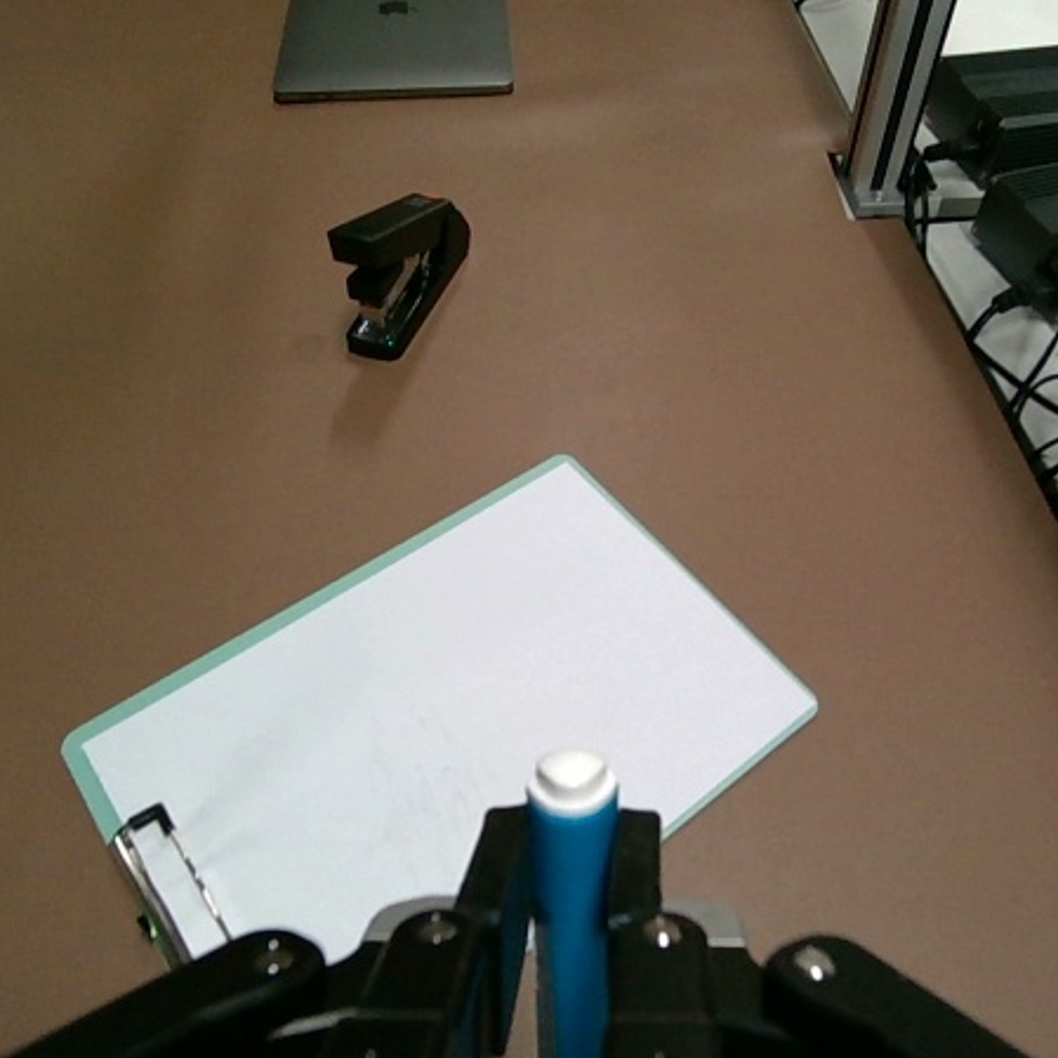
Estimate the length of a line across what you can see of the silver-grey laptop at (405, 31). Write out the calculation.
Actual span ≈ 21.1 cm
Edges: (283, 36), (507, 27)
Span in pixels = √((507 − 283)² + (36 − 27)²) = 224 px
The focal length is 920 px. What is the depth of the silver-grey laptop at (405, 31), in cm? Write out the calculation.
Depth = focal length × actual span ÷ span in pixels = 920 × 21.1 ÷ 224 = 86.7 cm
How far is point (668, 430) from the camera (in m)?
0.58
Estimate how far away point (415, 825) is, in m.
0.42
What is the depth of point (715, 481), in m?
0.56
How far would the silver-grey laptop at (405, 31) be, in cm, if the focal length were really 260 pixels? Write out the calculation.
Depth = focal length × actual span ÷ span in pixels = 260 × 21.1 ÷ 224 = 24.5 cm
